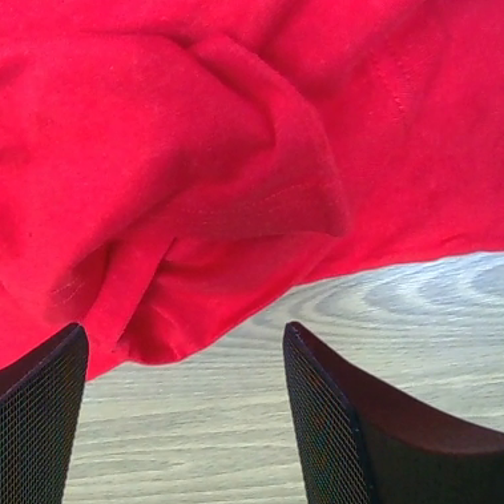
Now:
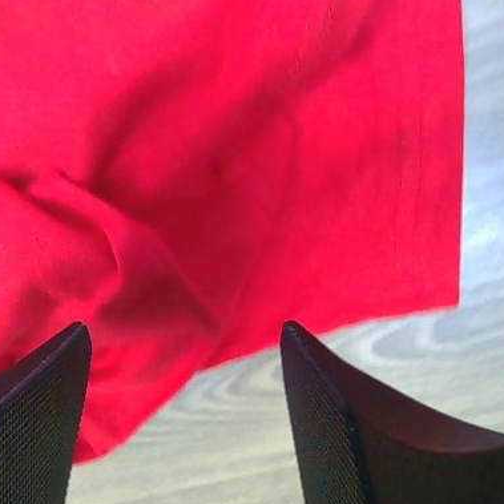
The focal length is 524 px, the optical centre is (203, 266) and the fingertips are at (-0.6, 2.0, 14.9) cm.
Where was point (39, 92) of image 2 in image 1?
out of view
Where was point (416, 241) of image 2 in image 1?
out of view
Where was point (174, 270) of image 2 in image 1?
[326, 158]
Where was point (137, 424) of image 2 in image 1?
[220, 332]
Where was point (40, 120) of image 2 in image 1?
out of view
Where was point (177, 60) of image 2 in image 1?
out of view
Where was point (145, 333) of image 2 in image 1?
[265, 230]
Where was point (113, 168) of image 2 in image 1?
[281, 39]
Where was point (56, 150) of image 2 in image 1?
[230, 9]
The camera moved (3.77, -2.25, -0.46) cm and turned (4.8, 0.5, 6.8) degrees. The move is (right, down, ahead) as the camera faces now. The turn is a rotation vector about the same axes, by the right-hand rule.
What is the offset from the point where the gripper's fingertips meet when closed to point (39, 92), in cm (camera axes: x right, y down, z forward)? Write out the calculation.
Same point in image 1: out of view, so can't triangulate
Estimated depth ~ 13.6 cm
Right of the camera = (x - centre x) * depth / focal length = (39 - 203) * 13.6 / 524 = -4.3 cm
Down from the camera = (y - centre y) * depth / focal length = (92 - 266) * 13.6 / 524 = -4.5 cm
Offset = (right, down, depth) - fingertips = (-4.3, -4.5, 13.6) - (-0.6, 2.0, 14.9) = (-3.7, -6.5, -1.3) cm
Is that point where the fingertips would close? no
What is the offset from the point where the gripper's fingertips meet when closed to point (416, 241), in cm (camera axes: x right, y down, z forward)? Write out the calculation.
Same point in image 1: out of view, so can't triangulate
Estimated depth ~ 19.2 cm
Right of the camera = (x - centre x) * depth / focal length = (416 - 203) * 19.2 / 524 = 7.8 cm
Down from the camera = (y - centre y) * depth / focal length = (241 - 266) * 19.2 / 524 = -0.9 cm
Offset = (right, down, depth) - fingertips = (7.8, -0.9, 19.2) - (-0.6, 2.0, 14.9) = (8.4, -2.9, 4.3) cm
Is that point where the fingertips would close? no
